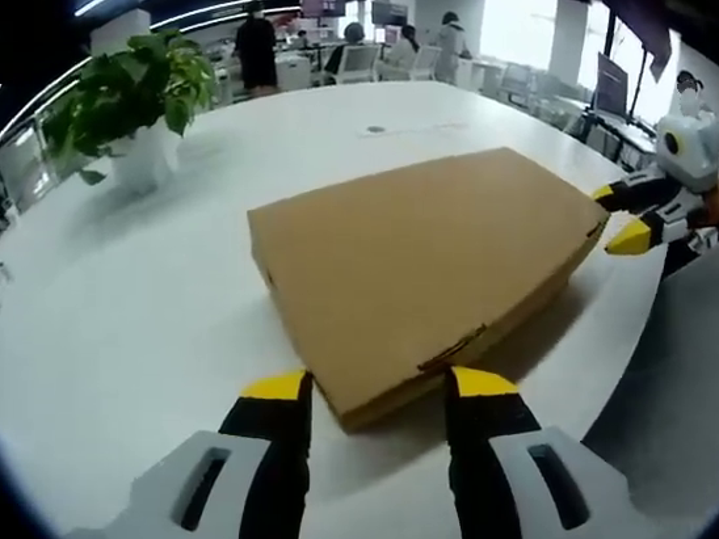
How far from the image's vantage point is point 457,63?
2795mm

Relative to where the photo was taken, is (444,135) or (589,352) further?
(444,135)

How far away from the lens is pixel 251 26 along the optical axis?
1657 mm

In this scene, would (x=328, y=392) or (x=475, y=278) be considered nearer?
(x=328, y=392)

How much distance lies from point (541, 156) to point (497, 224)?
0.515 m

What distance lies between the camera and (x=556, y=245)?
6.17 inches

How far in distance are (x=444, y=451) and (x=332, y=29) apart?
392.4cm

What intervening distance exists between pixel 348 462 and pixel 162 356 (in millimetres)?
186

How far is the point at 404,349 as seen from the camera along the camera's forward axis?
114 mm

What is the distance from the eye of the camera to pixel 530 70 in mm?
2976

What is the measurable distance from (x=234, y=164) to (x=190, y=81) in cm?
19.4

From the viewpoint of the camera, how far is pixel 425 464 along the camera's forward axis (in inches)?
6.00

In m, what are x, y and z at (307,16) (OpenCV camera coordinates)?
(-0.671, -2.837, 2.124)

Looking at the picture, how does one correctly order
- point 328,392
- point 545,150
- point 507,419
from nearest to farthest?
point 507,419 < point 328,392 < point 545,150

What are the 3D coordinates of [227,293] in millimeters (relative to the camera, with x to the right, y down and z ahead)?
(-131, 25, 254)

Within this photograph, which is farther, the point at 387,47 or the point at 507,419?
the point at 387,47

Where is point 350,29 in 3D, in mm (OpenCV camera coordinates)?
(-130, -2167, 1824)

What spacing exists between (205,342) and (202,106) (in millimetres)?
495

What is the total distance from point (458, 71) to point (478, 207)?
426.7cm

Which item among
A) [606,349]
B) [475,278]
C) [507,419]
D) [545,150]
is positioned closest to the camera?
[507,419]

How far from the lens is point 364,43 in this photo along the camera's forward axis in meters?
2.014

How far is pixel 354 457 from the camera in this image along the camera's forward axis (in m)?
0.159

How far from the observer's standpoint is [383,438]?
6.61 inches
